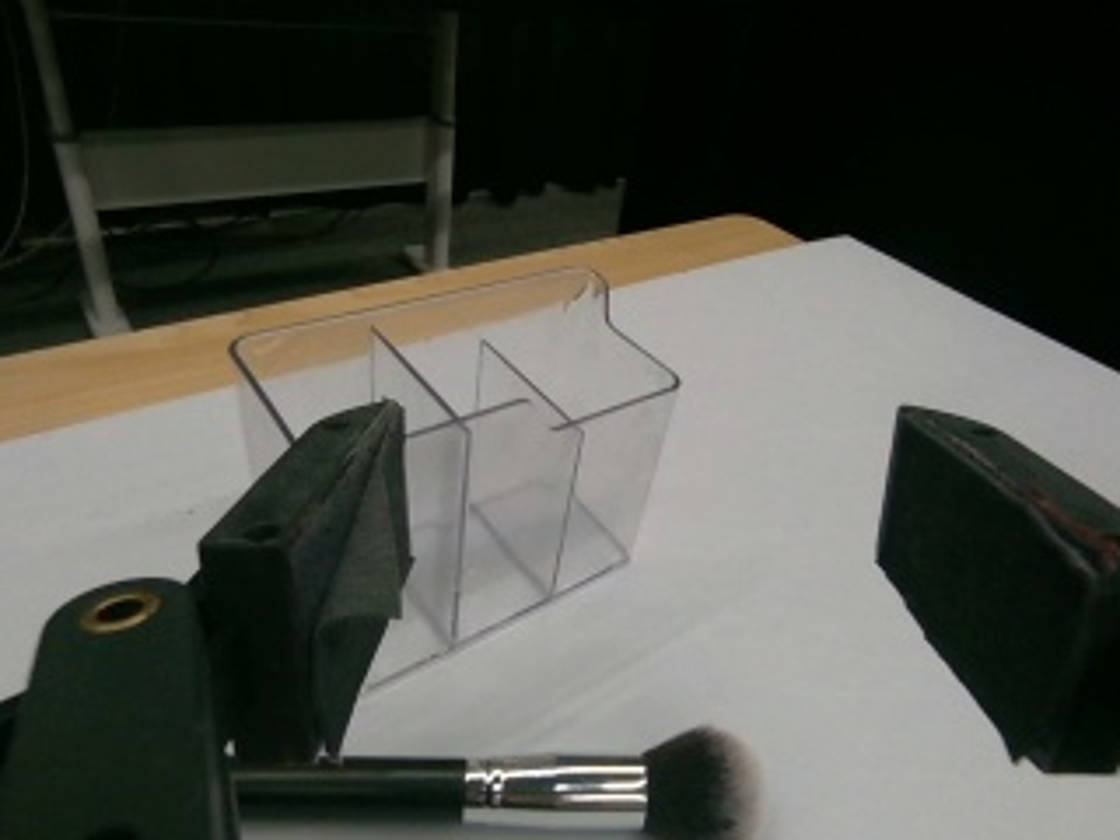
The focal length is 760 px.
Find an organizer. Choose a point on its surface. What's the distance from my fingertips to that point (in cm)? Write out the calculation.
Where the fingertips would meet: pixel (636, 471), depth ≈ 11.4 cm
Organizer: pixel (453, 362), depth ≈ 26.1 cm
Ahead = object depth - fingertip depth = 26.1 - 11.4 = 14.7 cm
Right of the fingertips ≈ -5.0 cm
Down from the fingertips ≈ -2.8 cm
Distance = √(ahead² + right² + down²) = √(14.7² + (-5.0)² + (-2.8)²) = 15.8 cm
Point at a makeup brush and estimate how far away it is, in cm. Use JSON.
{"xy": [677, 792], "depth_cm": 21.2}
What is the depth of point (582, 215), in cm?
242.1
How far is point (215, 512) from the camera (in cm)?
29.3
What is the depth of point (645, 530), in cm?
32.0
